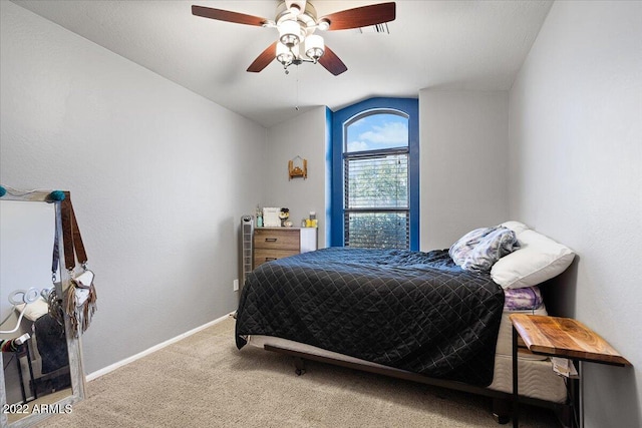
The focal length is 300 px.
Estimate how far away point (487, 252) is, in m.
1.82
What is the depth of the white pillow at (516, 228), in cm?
230.5
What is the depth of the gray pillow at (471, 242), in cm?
225.4
